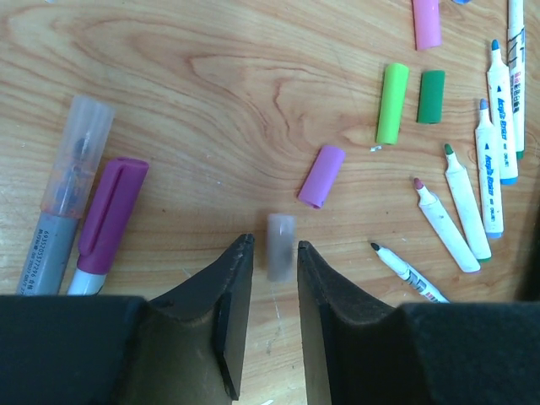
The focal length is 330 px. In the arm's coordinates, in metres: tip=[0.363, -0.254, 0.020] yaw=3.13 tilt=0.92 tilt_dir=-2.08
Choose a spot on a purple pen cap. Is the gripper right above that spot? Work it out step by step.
Purple pen cap: pixel (317, 185)
Where the gripper would land: (265, 243)
Gap right in the picture ≈ 0.024 m
Gap up in the picture ≈ 0.027 m
Picture right, in the arm's axes = (cos(yaw), sin(yaw)) = (cos(3.13), sin(3.13)) = (-1.000, 0.012)
Picture up, in the arm's axes = (-sin(yaw), cos(yaw)) = (-0.012, -1.000)
Move = gap right * picture right + gap up * picture up = 0.024 * (-1.000, 0.012) + 0.027 * (-0.012, -1.000) = (-0.024, -0.027) m
Goal = tip + move = (0.363, -0.254) + (-0.024, -0.027) = (0.339, -0.281) m
Length of the move = sqrt((-0.024)^2 + (-0.027)^2) = 0.036 m
Lined up (within 0.02 m)? 0.036 >= 0.02, so no
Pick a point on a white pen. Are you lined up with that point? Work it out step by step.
White pen: pixel (407, 273)
Where the gripper would land: (265, 243)
Gap right in the picture ≈ 0.101 m
Gap up in the picture ≈ -0.028 m
Picture right, in the arm's axes = (cos(yaw), sin(yaw)) = (cos(3.13), sin(3.13)) = (-1.000, 0.012)
Picture up, in the arm's axes = (-sin(yaw), cos(yaw)) = (-0.012, -1.000)
Move = gap right * picture right + gap up * picture up = 0.101 * (-1.000, 0.012) + (-0.028) * (-0.012, -1.000) = (-0.101, 0.029) m
Goal = tip + move = (0.363, -0.254) + (-0.101, 0.029) = (0.262, -0.225) m
Length of the move = sqrt((-0.101)^2 + 0.029^2) = 0.105 m
Lined up (within 0.02 m)? 0.105 >= 0.02, so no
